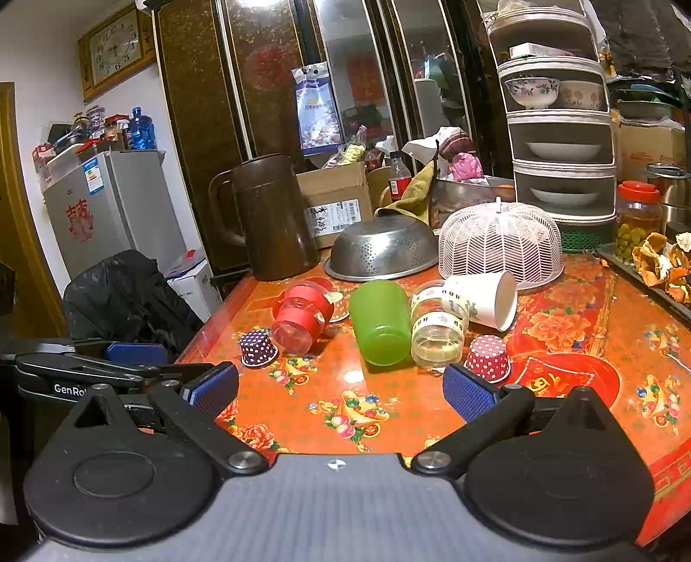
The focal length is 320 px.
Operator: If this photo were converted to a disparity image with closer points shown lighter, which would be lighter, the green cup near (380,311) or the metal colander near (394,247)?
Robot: The green cup.
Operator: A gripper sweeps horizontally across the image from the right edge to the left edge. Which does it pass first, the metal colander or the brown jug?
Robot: The metal colander.
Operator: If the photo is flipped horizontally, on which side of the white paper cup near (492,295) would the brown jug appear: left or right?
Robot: Right.
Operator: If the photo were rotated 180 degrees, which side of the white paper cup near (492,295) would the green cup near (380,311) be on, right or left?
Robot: Right.
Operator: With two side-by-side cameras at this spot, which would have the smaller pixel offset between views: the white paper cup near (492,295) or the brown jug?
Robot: The brown jug.
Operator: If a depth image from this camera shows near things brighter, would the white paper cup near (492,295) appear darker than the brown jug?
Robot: No.
